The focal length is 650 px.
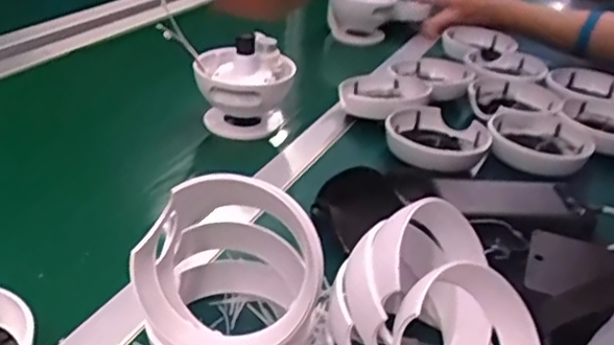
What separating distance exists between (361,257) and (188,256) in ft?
0.474

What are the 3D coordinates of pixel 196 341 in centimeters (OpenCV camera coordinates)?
(-7.2, 11.0, 42.4)

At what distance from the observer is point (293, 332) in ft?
1.361

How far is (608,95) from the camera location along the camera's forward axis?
0.884 metres

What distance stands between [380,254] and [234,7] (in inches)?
44.98

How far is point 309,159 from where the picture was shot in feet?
2.728

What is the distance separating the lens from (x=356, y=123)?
861mm

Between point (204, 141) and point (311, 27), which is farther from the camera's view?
point (311, 27)

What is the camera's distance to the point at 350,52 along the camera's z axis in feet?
3.888

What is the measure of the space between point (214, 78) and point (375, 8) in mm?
486

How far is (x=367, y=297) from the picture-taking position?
1.350 ft

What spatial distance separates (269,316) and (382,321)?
0.419 ft

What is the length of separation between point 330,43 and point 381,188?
0.672 metres

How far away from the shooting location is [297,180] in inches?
33.59

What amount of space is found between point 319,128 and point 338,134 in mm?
27

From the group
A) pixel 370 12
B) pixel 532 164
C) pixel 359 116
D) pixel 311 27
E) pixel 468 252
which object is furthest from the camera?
pixel 311 27

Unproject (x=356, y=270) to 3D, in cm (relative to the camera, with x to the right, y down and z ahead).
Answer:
(3.3, 6.5, 43.2)

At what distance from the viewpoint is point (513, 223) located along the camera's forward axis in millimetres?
600

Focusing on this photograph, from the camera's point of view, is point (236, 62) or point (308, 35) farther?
point (308, 35)

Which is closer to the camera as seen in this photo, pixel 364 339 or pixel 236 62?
pixel 364 339

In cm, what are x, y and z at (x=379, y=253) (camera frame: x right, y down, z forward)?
(4.6, 5.2, 41.6)

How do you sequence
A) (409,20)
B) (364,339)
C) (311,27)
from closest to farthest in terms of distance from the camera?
(364,339), (409,20), (311,27)

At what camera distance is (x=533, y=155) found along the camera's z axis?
72.4 centimetres
